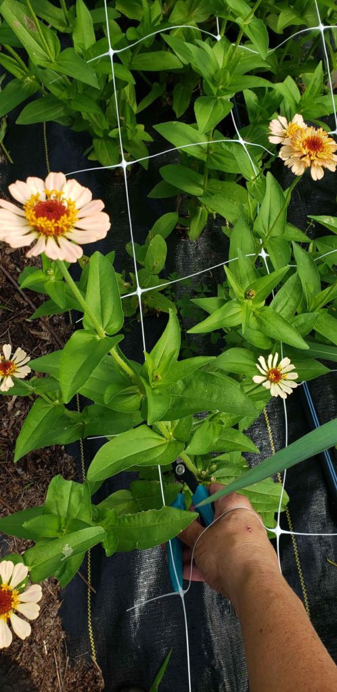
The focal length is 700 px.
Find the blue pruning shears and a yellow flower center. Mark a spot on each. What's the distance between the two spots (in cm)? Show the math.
Blue pruning shears: pixel (181, 505), depth ≈ 74.2 cm
Yellow flower center: pixel (51, 213), depth ≈ 46.0 cm
Offset across the image ≈ 27.0 cm
Depth offset = 74.2 − 46.0 = 28.2 cm
Total distance = √(offset across the image² + depth offset²) = √(27.0² + 28.2²) = 39.0 cm
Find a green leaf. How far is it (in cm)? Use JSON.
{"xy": [132, 453], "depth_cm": 62.3}
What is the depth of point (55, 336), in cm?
93.7
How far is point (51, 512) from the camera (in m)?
0.635
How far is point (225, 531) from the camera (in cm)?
74.2
